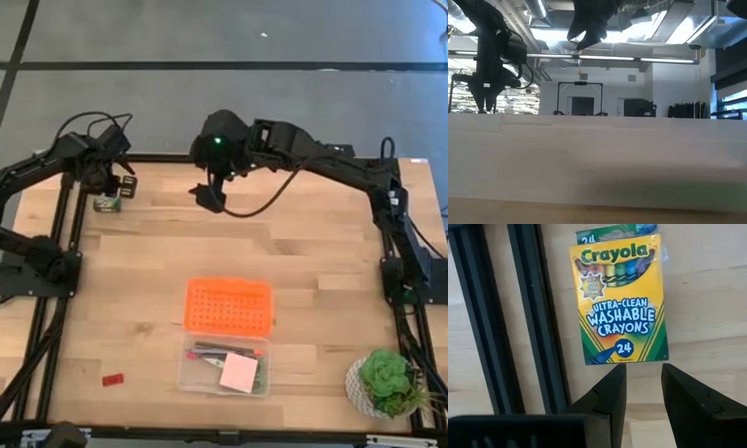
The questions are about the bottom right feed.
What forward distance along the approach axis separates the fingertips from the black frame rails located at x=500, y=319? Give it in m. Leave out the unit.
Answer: 0.101
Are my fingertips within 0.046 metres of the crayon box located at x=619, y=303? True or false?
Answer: false
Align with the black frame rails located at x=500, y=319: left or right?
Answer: left
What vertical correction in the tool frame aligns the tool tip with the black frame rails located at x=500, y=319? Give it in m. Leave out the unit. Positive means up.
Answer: 0.005
